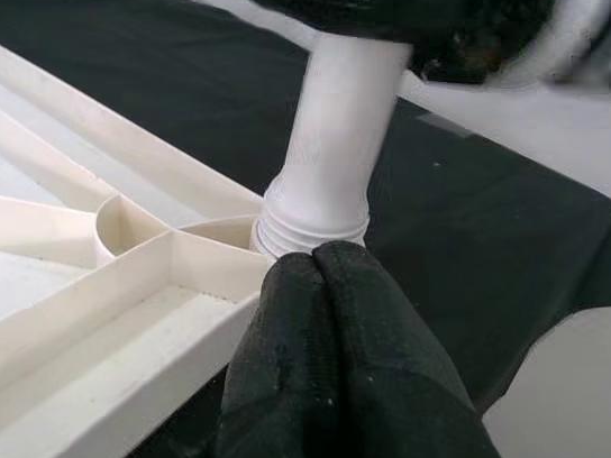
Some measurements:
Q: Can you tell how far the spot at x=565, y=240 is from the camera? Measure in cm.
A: 39.2cm
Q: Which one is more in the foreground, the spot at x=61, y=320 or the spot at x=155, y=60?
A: the spot at x=61, y=320
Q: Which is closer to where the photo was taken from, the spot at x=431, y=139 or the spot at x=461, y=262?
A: the spot at x=461, y=262
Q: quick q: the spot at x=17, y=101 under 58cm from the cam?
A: yep
